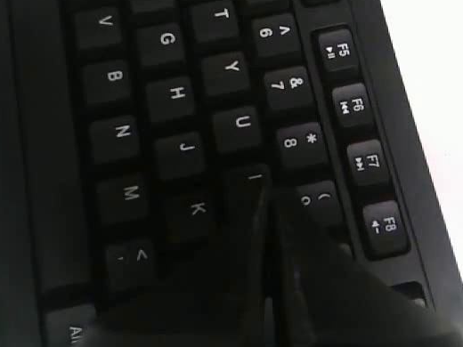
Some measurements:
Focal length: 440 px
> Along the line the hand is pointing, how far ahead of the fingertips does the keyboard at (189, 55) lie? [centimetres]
4.3 cm forward.
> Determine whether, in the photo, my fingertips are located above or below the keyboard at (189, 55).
In the photo, the fingertips are below the keyboard at (189, 55).
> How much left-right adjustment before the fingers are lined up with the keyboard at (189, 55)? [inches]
I'd say 1.0 in left.
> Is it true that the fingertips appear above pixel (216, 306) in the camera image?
Yes.
